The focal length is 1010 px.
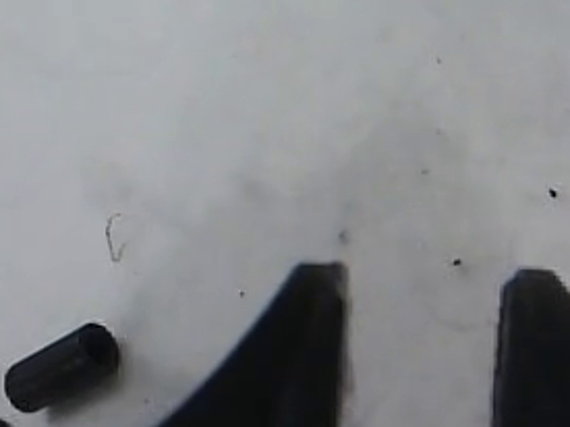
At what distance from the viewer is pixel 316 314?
0.104m

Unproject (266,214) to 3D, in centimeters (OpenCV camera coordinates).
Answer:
(-0.6, 0.0, 33.8)

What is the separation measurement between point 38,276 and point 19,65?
10.9 centimetres

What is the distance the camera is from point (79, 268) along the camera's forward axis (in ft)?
1.276

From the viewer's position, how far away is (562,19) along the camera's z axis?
0.286m

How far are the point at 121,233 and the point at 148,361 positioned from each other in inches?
2.09

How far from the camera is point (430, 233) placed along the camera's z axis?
0.963 ft

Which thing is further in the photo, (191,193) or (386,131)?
(191,193)

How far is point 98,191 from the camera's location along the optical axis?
1.302ft

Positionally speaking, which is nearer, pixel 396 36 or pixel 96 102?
pixel 396 36

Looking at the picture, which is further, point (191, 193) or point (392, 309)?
point (191, 193)

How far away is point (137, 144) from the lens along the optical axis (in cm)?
39.2

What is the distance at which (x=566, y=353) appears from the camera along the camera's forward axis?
96 millimetres

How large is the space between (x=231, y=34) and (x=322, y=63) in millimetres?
51

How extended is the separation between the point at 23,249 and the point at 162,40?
0.315 feet

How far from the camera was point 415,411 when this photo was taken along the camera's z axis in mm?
279

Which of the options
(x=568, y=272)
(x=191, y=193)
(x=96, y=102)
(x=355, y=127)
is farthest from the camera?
(x=96, y=102)

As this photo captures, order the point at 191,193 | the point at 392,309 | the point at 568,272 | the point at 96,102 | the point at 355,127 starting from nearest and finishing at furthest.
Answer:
the point at 568,272, the point at 392,309, the point at 355,127, the point at 191,193, the point at 96,102

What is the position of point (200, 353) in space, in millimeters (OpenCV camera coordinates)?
(-26, 43, 337)

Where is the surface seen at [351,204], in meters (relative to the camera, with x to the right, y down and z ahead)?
(0.020, -0.003, 0.316)

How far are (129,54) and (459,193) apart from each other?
0.176m

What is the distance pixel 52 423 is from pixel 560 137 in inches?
7.90

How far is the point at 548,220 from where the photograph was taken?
270mm
